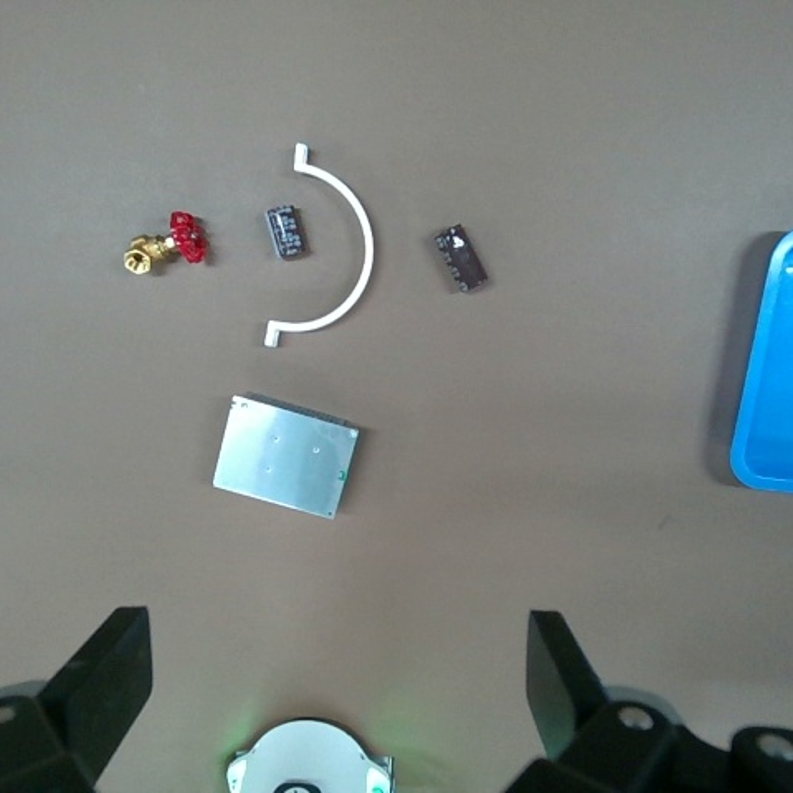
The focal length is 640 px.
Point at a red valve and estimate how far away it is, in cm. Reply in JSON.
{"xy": [187, 232], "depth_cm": 60.8}
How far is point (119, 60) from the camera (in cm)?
62.1
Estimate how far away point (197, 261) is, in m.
0.629
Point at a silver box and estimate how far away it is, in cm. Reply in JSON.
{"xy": [286, 453], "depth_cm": 65.0}
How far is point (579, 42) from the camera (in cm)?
60.9
